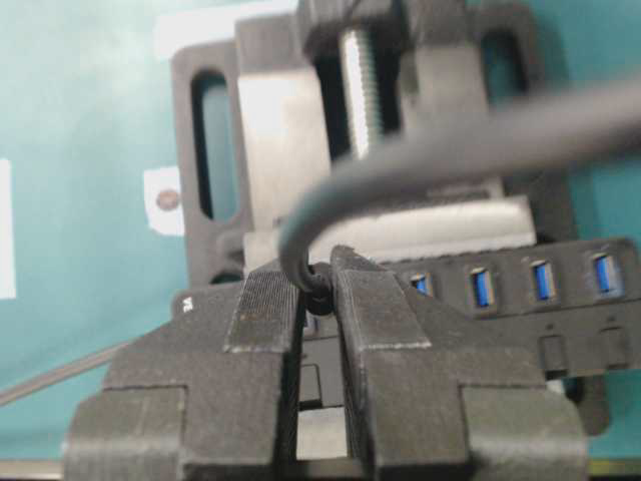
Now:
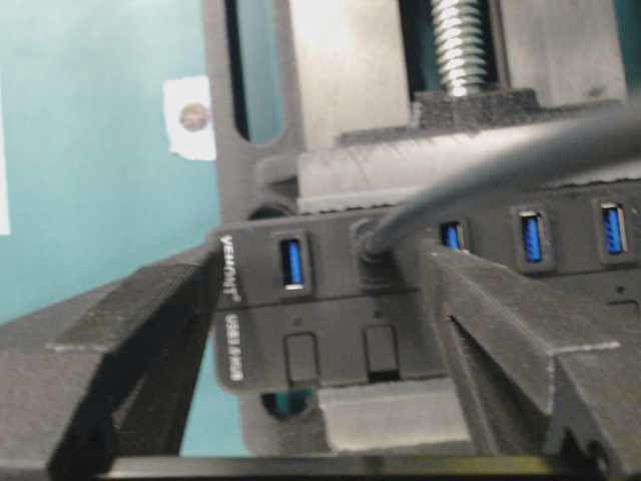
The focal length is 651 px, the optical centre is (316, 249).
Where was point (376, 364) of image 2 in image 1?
[304, 396]
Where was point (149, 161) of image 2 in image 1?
[131, 236]
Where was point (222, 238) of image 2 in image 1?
[184, 300]
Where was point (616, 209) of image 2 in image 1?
[483, 273]
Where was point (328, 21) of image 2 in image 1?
[270, 128]
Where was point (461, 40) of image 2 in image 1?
[369, 145]
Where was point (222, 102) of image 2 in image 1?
[190, 189]
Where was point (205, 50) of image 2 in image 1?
[177, 148]
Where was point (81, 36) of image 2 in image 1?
[77, 136]
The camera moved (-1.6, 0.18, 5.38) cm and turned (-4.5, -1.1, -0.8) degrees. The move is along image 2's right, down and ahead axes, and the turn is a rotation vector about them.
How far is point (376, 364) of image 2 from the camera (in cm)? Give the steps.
Match in image 1: (304, 396)
Lens distortion: small
Corrected for the turn = (304, 396) rotated by (4.5, 1.1, 0.8) degrees = (315, 343)
Shift in x = 315 - 376 = -61 px
Pixels from centre = 315 - 316 = -1 px
Depth = (focal length · move right - pixels from centre · move ahead) / shift = (651 · (-1.6) - (-1) · 5.38) / (-61) = (-1041.6 - (-5.38)) / (-61) = -1036.22 / (-61) = 17.0 cm
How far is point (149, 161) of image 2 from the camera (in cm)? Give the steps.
Match in image 1: (131, 236)
Lens distortion: small
Corrected for the turn = (131, 236) rotated by (4.5, 1.1, 0.8) degrees = (144, 182)
Shift in y = 182 - 161 = 21 px
Pixels from centre = 182 - 249 = -67 px
Depth = (focal length · move down - pixels from centre · move ahead) / shift = (651 · 0.18 - (-67) · 5.38) / 21 = (117.18 - (-360.46)) / 21 = 477.64 / 21 = 22.7 cm
